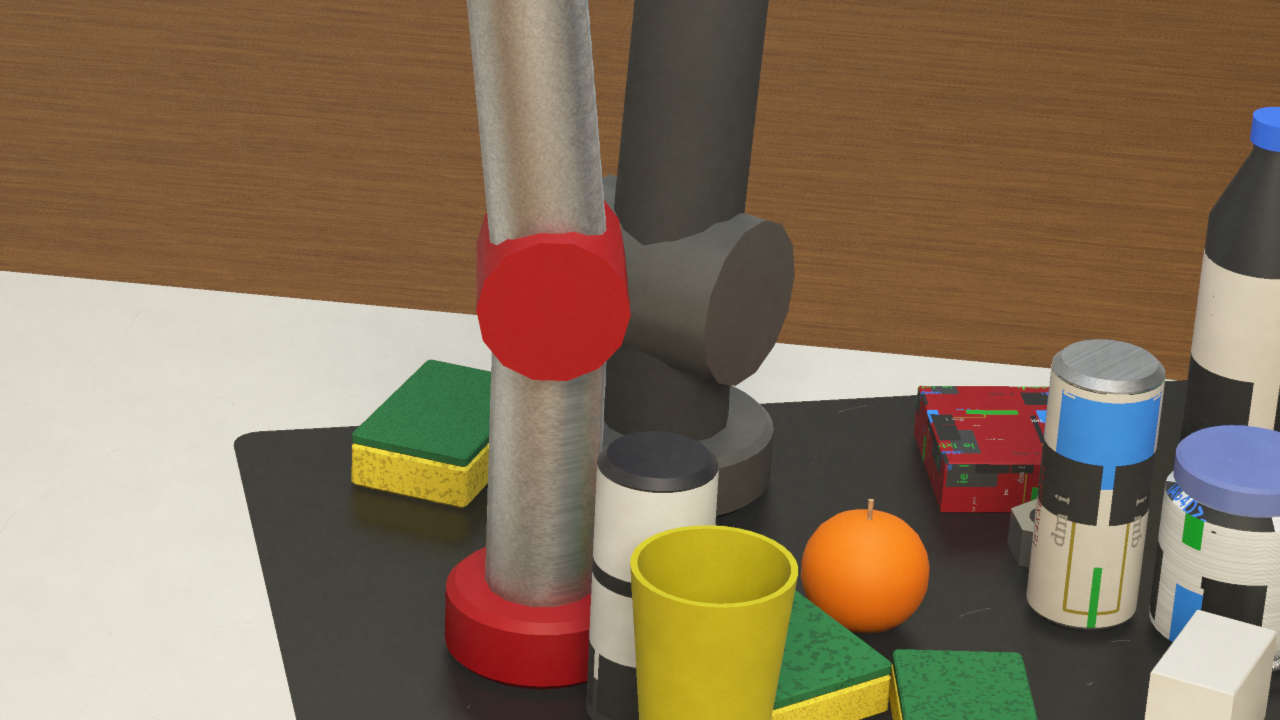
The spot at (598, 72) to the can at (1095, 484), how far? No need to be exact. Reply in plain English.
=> The straight-line distance between the spot at (598, 72) and the can at (1095, 484) is 3.2 m.
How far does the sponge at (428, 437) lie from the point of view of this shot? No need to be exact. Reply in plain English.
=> The camera depth at the sponge at (428, 437) is 1.7 m.
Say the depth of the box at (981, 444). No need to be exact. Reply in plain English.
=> In camera coordinates, the box at (981, 444) has a depth of 1.7 m.
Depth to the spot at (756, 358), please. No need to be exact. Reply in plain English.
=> In camera coordinates, the spot at (756, 358) has a depth of 1.7 m.
